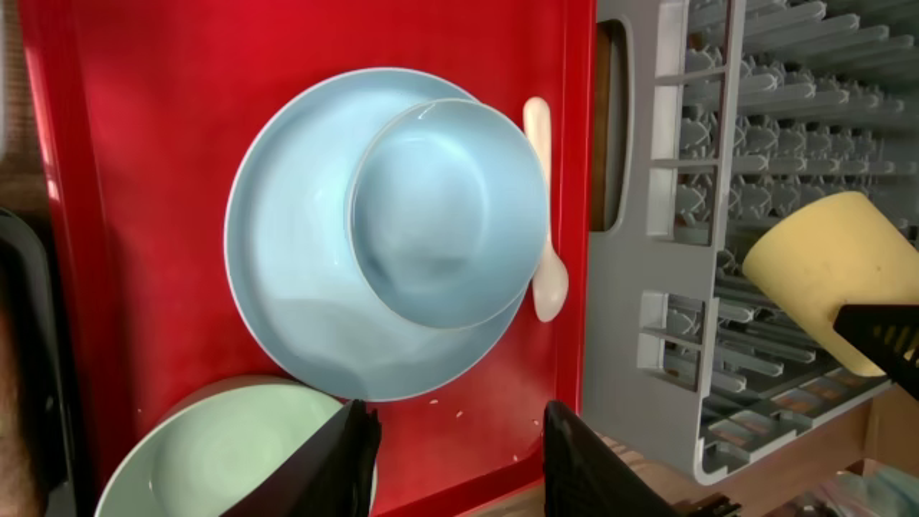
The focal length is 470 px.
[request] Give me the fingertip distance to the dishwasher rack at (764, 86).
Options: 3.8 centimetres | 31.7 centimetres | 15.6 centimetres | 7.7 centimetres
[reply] 31.7 centimetres
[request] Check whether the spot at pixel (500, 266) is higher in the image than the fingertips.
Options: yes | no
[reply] yes
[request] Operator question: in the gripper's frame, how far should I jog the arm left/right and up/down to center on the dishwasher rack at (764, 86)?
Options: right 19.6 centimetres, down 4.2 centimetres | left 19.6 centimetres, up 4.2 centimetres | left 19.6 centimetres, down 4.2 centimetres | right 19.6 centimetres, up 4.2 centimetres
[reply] right 19.6 centimetres, up 4.2 centimetres
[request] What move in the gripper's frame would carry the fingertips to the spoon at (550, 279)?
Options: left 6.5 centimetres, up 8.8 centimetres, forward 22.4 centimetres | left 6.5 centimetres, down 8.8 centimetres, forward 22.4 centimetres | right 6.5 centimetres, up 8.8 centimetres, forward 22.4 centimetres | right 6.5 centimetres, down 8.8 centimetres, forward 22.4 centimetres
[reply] right 6.5 centimetres, down 8.8 centimetres, forward 22.4 centimetres
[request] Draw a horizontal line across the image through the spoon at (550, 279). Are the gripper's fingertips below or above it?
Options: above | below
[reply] below
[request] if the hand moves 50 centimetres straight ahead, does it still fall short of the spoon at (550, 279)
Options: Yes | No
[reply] No
